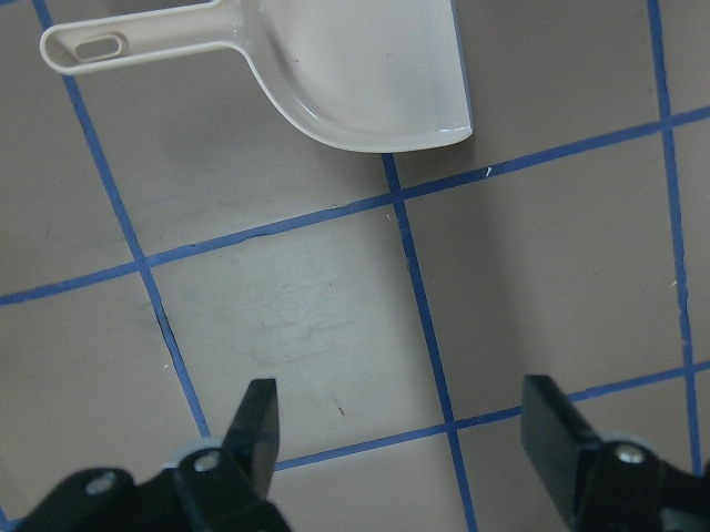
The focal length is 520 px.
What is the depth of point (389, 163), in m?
0.449
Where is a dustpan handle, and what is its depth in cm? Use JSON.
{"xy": [151, 36], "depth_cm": 34.7}
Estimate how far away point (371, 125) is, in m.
0.437
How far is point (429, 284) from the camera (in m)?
0.478
